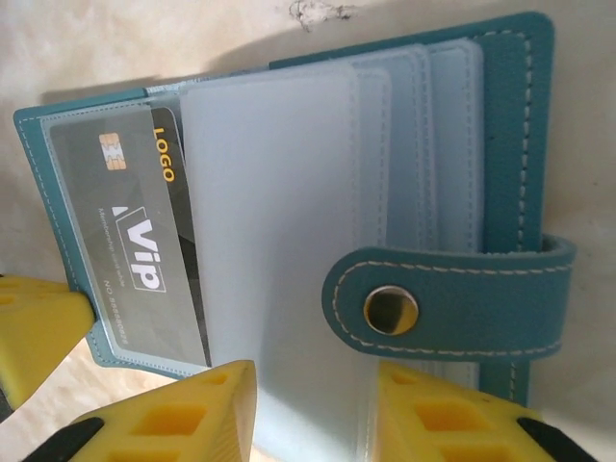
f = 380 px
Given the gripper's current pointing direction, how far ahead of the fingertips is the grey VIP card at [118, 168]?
About 4.6 cm
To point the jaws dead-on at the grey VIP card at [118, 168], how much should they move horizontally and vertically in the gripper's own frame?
5.9 cm to the left; 4.0 cm up
